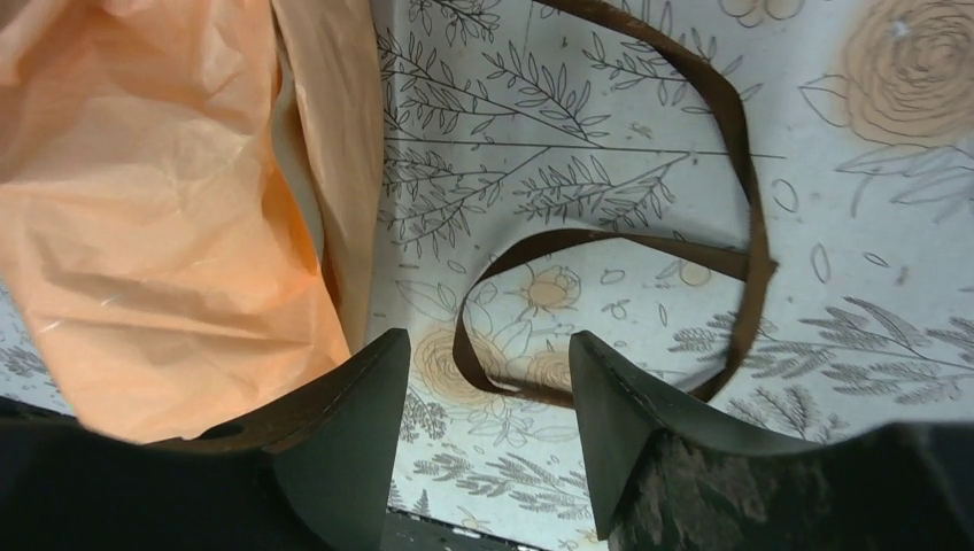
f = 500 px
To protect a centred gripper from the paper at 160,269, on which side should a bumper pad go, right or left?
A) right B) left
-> B
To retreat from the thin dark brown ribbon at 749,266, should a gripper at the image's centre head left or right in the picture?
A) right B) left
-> B
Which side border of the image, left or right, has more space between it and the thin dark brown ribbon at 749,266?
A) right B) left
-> B
